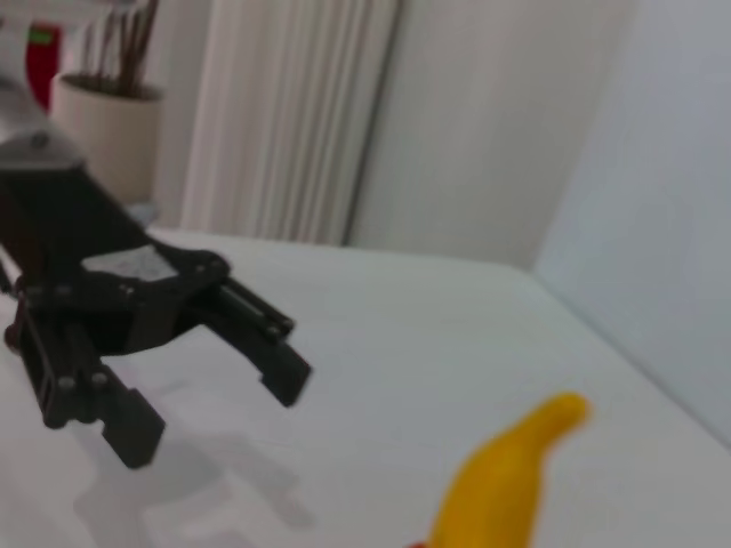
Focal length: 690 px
Work out how far pixel (x=393, y=432) is from the camera's viewpoint.
A. 0.18 m
B. 0.28 m
C. 0.42 m
D. 0.12 m

C.

Compute the depth of pixel (x=657, y=417) in camera coordinates.
A. 0.52 m
B. 0.88 m

A.

Please give distance of the potted plant seen at (x=109, y=127) from pixel (x=657, y=417).
A. 2.44 m
B. 1.58 m
C. 3.78 m
D. 1.02 m

B.

Tell me if pixel (x=585, y=196) is farther away than the potted plant seen at (x=109, y=127).
A. Yes
B. No

B.

Straight-line distance, pixel (x=384, y=206) to pixel (x=467, y=232)?
A. 0.68 m
B. 0.42 m
C. 1.13 m

B.

By how much does the camera's distance to pixel (x=189, y=66) exceed its distance to pixel (x=467, y=232)?
A. 0.53 m
B. 0.36 m

A.

So how far away from us is pixel (x=384, y=206) in this picture?
A. 1.62 m
B. 2.88 m

A.

I want to know how far pixel (x=493, y=86) is from the camera.
A. 1.19 m
B. 2.58 m

A.

